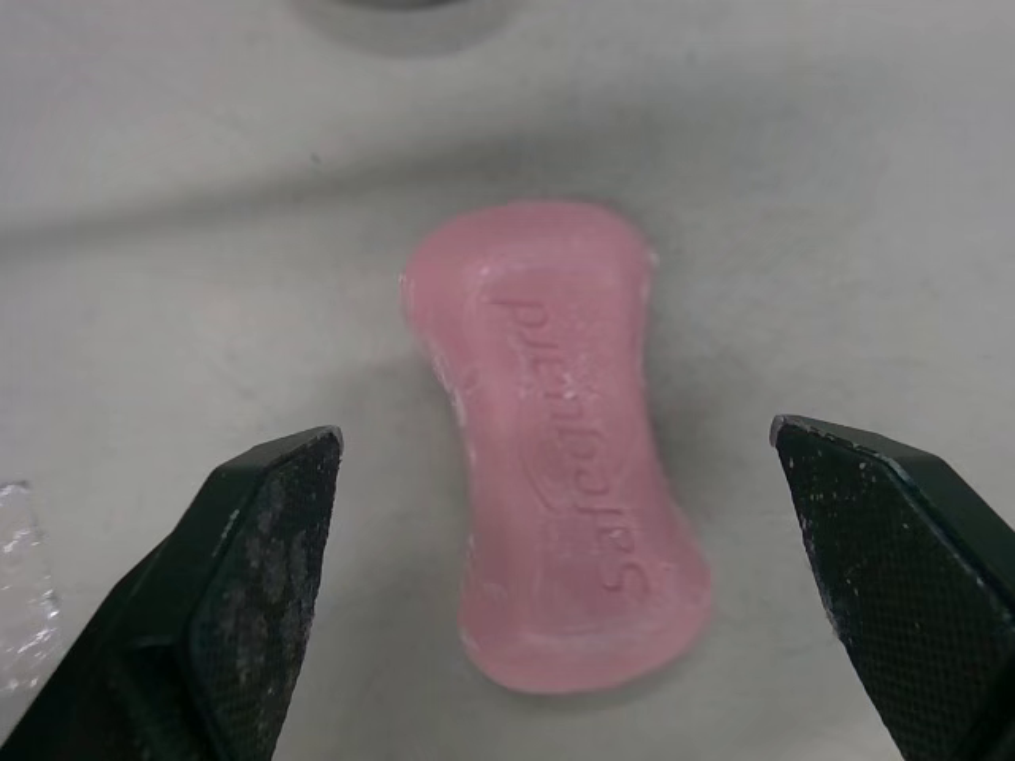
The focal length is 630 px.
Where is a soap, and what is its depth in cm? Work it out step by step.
Location: (555, 460)
Edges: (514, 203), (600, 688)
Size in pixels = sqrt((600 - 514)^2 + (688 - 203)^2) = 493 px
True size: about 8.3 cm
Distance = focal length * true size / size in pixels = 630 * 8.3 / 493 = 10.6 cm
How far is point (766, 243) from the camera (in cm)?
13.0
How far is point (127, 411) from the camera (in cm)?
11.3
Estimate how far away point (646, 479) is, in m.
0.103
